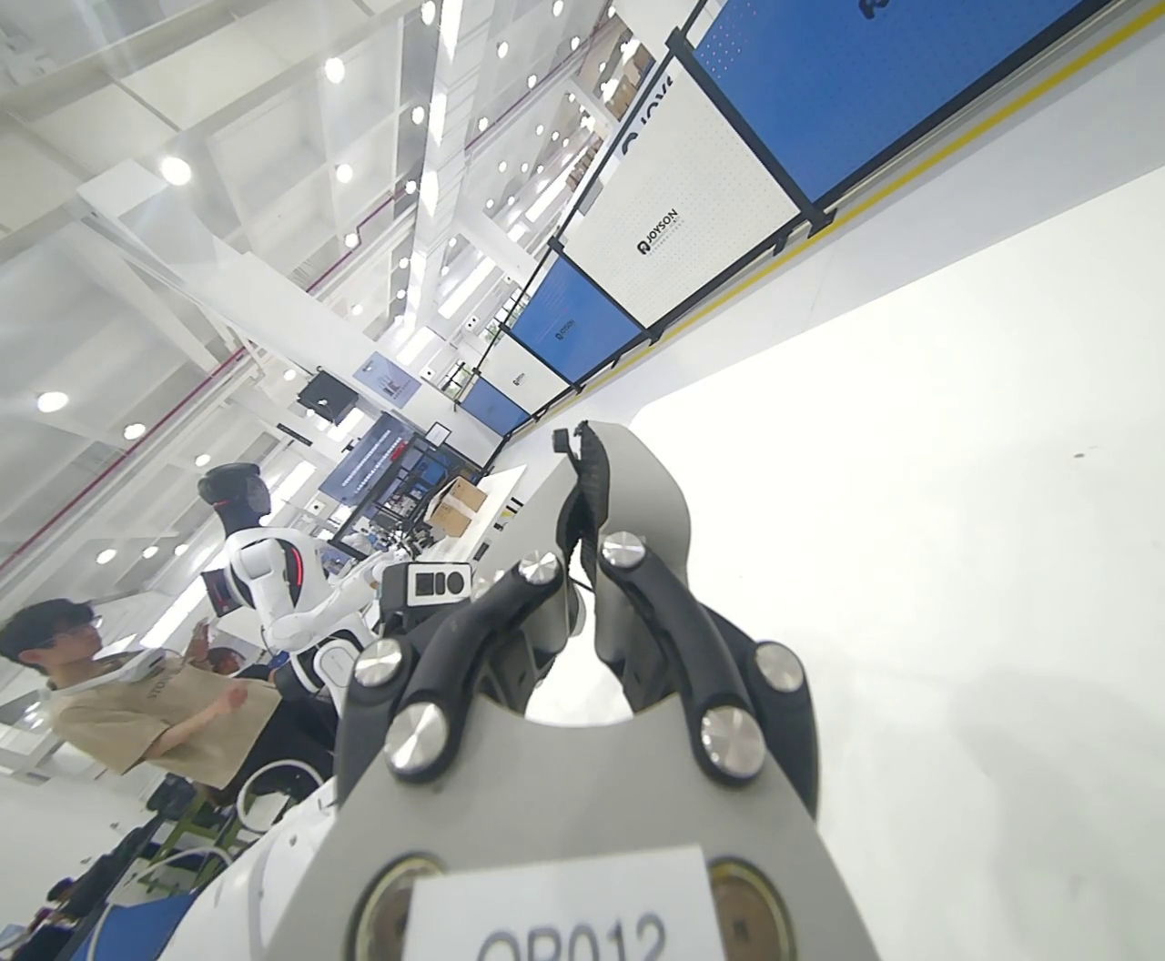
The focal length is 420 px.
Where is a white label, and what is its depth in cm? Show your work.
Position in the image: (644, 905)
Endpoints: (410, 903), (713, 903)
Apparent span = 713 - 410 = 303 px
Actual span ≈ 3.3 cm
Distance from the camera = focal length · actual span / apparent span = 420 · 3.3 / 303 = 4.6 cm
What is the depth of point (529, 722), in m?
0.062
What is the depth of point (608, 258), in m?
2.799
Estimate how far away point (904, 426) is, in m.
0.298
